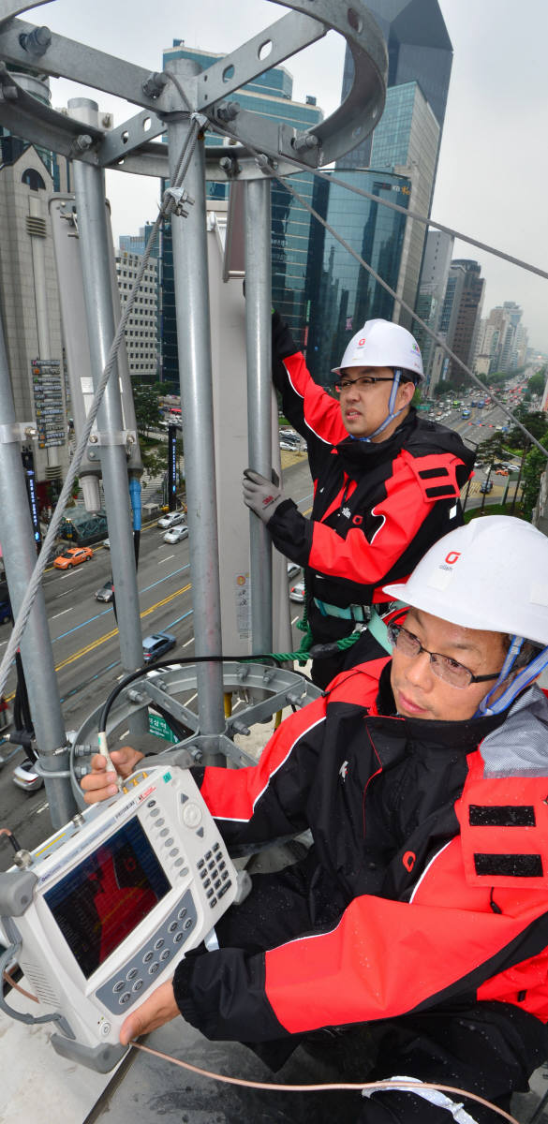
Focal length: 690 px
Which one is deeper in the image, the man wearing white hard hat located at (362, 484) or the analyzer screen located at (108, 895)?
the man wearing white hard hat

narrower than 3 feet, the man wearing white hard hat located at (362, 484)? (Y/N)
Y

